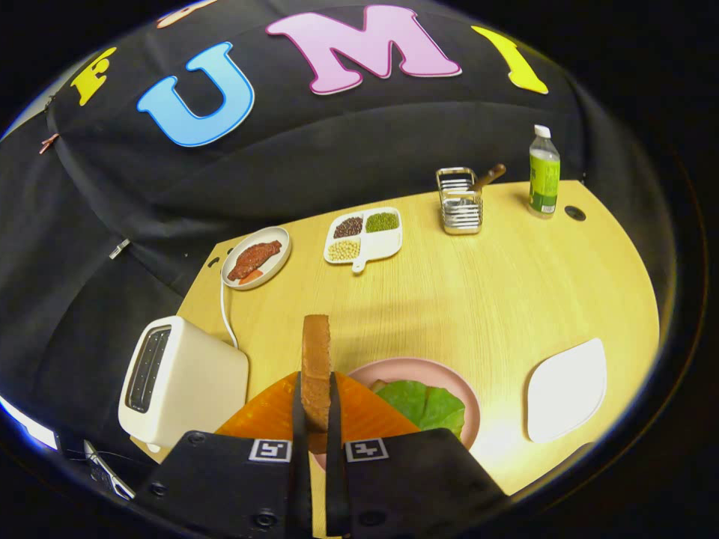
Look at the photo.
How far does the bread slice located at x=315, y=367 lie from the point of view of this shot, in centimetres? 11.0
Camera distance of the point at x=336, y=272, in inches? 18.2
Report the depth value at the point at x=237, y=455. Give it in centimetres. 4.7
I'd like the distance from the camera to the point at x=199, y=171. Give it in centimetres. 55.1
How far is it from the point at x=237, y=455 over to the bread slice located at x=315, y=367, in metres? 0.066
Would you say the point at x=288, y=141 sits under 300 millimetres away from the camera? no
